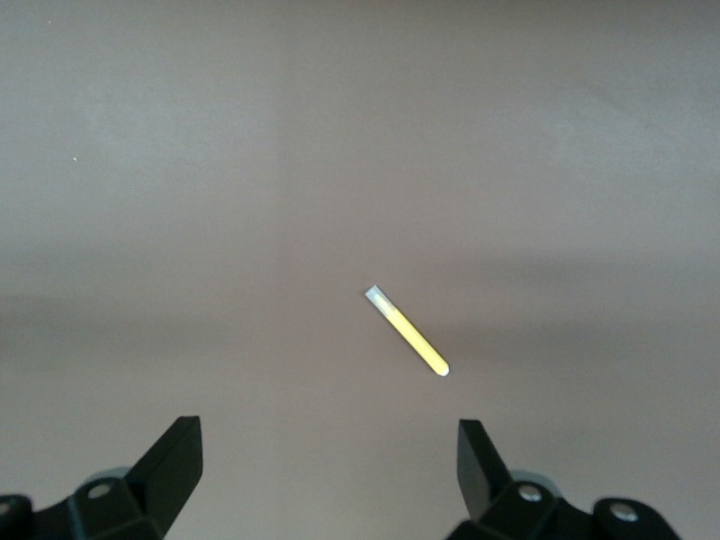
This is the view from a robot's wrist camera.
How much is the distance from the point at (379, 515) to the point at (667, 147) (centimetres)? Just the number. 54.0
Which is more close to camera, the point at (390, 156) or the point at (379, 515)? point at (390, 156)
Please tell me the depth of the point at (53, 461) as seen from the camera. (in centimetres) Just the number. 52.7
